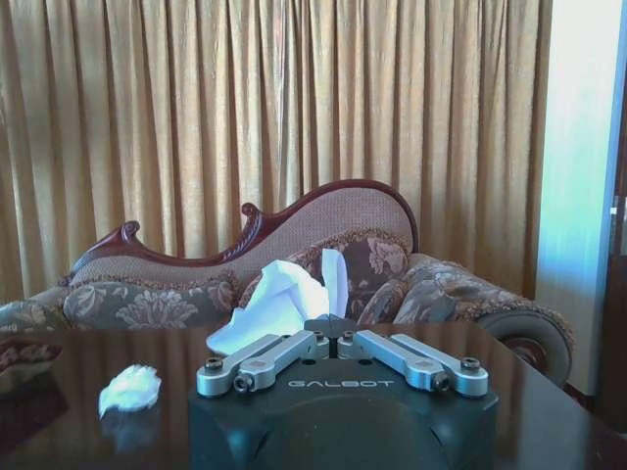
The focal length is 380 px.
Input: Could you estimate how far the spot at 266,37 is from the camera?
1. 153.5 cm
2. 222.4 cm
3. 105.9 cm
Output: 2.
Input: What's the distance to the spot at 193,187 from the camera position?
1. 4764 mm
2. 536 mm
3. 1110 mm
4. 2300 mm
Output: 4.
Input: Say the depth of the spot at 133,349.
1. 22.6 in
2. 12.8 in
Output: 1.
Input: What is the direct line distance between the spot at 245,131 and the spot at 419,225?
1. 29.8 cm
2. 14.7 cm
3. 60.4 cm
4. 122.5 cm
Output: 4.
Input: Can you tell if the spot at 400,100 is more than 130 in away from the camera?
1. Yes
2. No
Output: 2.
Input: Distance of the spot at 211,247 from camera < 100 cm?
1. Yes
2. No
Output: 2.
